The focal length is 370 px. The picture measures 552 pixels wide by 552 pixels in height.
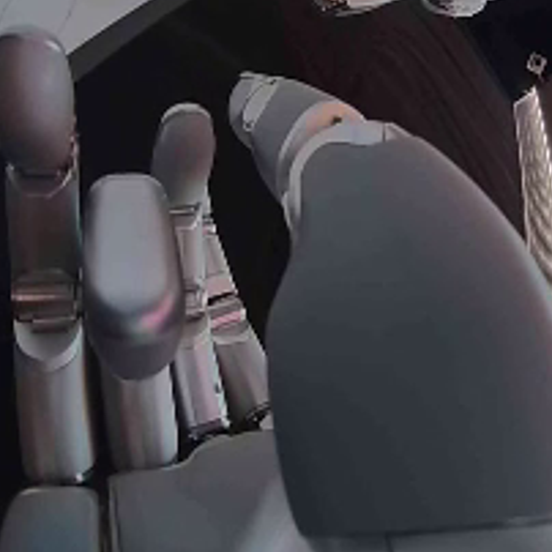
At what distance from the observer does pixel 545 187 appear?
2.079 m

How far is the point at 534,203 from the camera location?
6.982 ft

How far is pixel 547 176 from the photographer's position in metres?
2.077

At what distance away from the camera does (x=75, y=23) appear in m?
0.208

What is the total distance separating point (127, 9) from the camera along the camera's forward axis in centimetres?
26.1

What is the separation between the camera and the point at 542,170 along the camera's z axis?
213.0cm

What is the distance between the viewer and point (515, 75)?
2.420 meters
